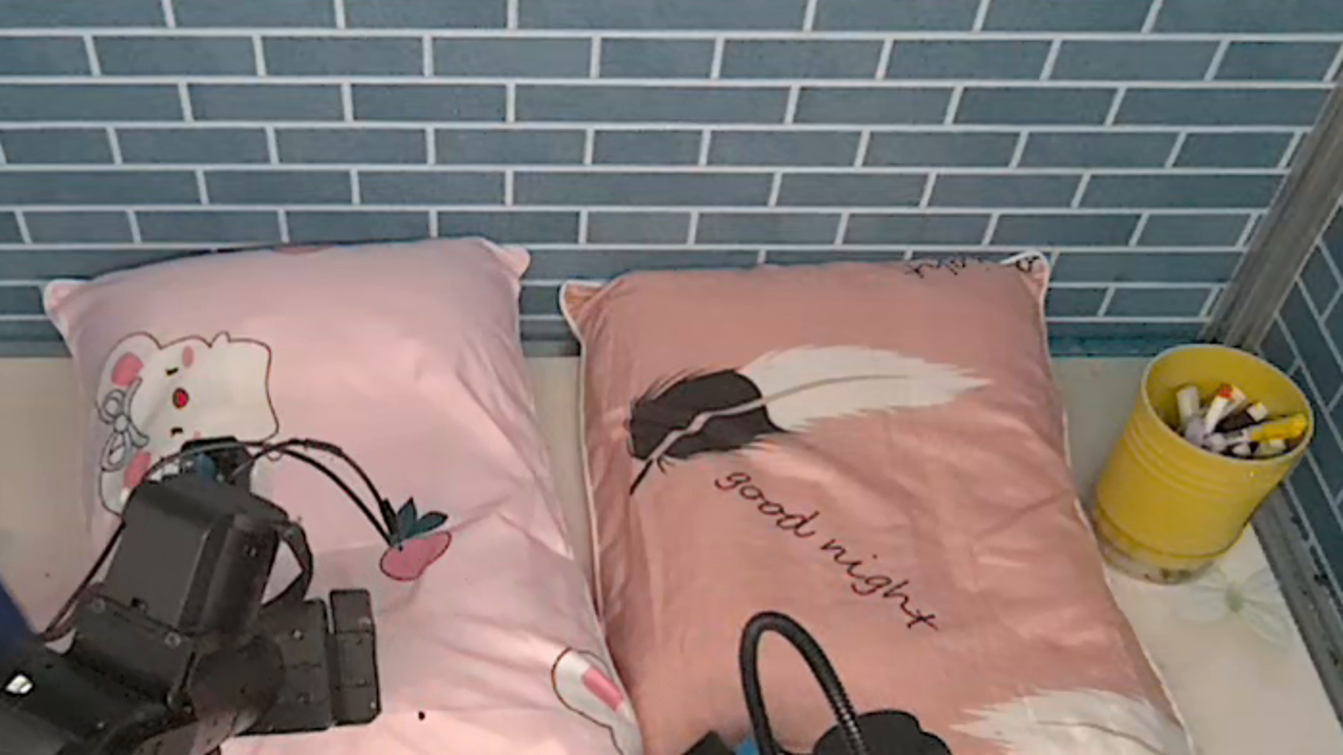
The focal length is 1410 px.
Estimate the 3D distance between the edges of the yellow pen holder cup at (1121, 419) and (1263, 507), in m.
0.123
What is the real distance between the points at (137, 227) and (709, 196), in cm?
47.2
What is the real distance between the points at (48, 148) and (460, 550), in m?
0.472
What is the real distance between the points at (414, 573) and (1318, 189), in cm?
77.8
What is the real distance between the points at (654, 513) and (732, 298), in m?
0.241
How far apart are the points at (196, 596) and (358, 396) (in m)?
0.468
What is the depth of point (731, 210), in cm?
116.6
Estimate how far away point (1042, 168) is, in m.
1.128
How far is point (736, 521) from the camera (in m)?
1.016
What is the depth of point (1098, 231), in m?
1.186
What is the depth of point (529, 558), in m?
0.995
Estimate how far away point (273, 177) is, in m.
1.136
